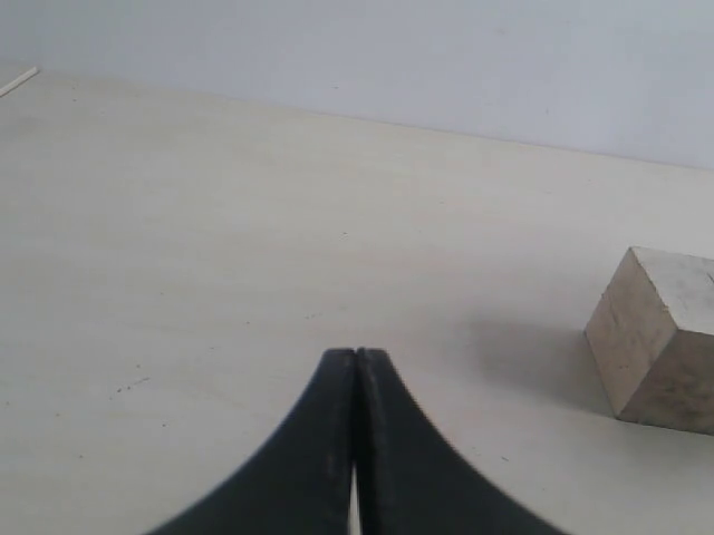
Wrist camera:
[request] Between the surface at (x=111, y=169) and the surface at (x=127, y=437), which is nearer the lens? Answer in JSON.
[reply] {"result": "surface at (x=127, y=437)"}
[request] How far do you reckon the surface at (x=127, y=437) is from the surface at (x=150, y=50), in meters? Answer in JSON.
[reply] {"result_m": 0.506}
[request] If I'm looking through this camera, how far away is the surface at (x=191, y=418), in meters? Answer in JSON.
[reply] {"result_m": 0.302}
